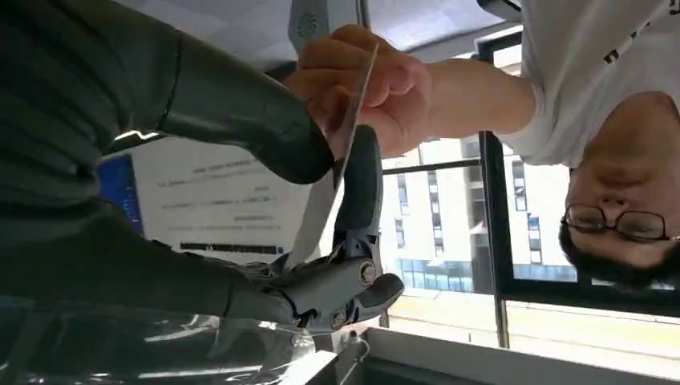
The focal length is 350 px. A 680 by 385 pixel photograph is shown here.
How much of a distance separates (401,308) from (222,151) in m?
2.76

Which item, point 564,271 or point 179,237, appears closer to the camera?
point 564,271

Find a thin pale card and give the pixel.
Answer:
(322, 205)

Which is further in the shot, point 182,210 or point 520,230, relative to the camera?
point 182,210

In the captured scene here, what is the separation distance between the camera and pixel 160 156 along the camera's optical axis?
177.70 inches

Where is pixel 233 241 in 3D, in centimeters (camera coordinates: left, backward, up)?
(122.0, -394.8, -53.3)

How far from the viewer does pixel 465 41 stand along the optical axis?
3.22 meters

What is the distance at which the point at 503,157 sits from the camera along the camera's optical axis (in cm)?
318.5

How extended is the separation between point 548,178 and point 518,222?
18.37 inches

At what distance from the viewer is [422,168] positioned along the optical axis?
384.4 cm

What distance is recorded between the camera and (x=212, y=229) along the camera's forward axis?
4.13 meters

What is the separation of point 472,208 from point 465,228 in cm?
22.6

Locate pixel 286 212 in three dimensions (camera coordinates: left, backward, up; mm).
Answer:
(543, -3483, -179)

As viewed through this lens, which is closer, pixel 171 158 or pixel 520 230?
pixel 520 230

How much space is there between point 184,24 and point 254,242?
2.27 metres

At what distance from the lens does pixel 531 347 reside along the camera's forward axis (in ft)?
10.59

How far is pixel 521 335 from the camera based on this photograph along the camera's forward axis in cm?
326.2

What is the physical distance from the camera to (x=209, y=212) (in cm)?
411.6
